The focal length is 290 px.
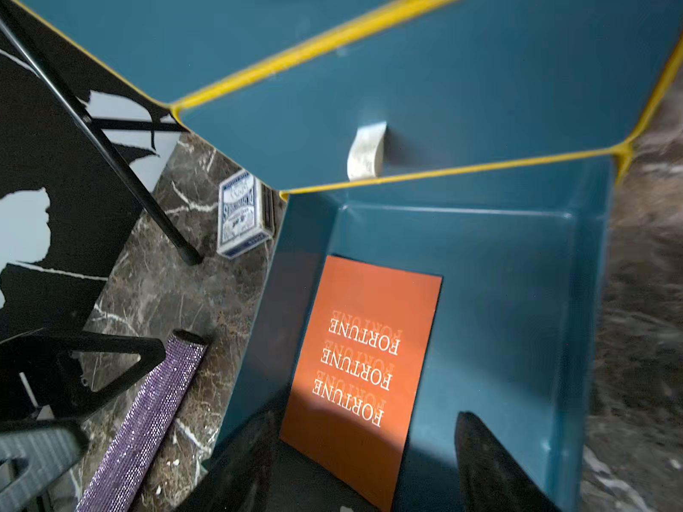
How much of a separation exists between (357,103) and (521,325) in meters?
0.150

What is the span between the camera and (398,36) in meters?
0.087

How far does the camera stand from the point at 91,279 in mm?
506

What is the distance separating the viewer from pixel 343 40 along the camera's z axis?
0.092 metres

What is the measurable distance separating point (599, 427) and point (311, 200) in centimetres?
22.1

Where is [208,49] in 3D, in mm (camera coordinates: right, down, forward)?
(-47, -69, 108)

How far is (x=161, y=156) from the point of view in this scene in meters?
0.538

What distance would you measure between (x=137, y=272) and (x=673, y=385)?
1.826 feet

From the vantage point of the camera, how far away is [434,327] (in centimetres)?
19.4

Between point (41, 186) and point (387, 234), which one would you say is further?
point (41, 186)

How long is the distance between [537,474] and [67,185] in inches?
25.26

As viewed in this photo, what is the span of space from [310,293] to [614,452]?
0.206 meters

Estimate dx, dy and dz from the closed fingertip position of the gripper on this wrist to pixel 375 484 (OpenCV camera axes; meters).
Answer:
(0.016, 0.087, 0.090)

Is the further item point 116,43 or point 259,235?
point 259,235

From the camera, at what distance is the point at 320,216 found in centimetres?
24.3

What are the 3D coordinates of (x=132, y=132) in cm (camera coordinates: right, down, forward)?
(-34.6, -19.1, 50.8)

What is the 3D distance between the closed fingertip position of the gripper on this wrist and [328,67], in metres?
0.115

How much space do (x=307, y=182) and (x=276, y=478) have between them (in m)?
0.203

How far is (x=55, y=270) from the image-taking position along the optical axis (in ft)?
1.564

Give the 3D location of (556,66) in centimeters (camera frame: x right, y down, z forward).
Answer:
(6.5, -5.3, 8.3)

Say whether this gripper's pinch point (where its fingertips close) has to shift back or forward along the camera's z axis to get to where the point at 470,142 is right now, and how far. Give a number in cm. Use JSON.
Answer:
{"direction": "forward", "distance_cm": 2.6}

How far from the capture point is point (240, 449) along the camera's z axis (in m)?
0.077

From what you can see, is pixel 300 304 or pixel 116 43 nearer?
pixel 116 43

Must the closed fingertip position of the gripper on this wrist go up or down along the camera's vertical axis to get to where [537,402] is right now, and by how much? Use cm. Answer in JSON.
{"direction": "down", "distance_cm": 2.4}

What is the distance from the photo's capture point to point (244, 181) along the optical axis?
338 millimetres

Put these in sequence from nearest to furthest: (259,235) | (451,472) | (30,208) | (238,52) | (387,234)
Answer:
(238,52) → (451,472) → (387,234) → (259,235) → (30,208)

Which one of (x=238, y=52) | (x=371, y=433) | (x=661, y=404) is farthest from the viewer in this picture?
(x=371, y=433)
